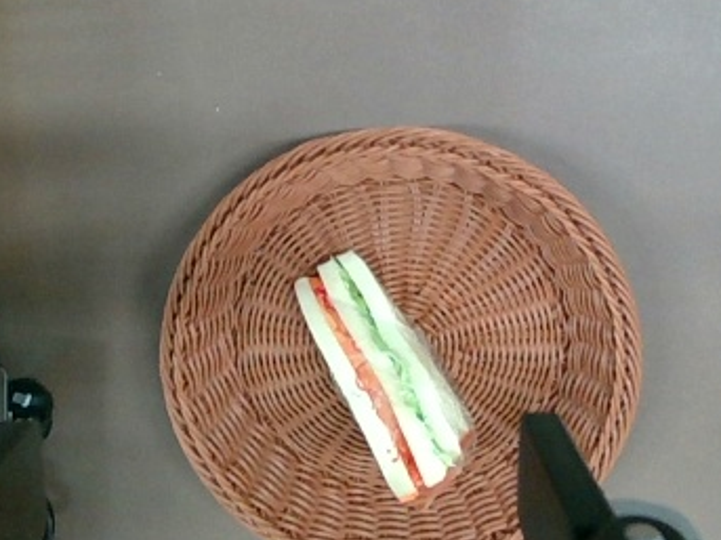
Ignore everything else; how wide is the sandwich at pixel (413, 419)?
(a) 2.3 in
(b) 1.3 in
a
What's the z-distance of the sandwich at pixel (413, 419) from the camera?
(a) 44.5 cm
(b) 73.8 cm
a
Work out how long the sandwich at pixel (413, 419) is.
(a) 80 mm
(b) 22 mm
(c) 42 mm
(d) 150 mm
d
